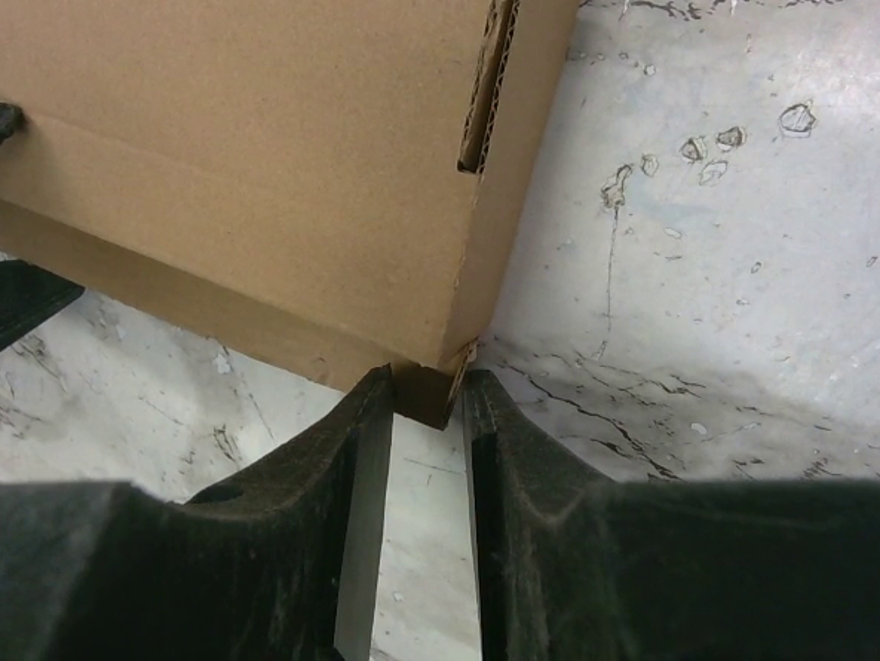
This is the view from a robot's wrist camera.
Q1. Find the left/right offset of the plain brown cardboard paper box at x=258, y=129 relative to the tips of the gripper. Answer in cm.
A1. 3.3 cm left.

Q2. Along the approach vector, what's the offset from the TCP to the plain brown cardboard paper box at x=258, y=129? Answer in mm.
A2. 23 mm.

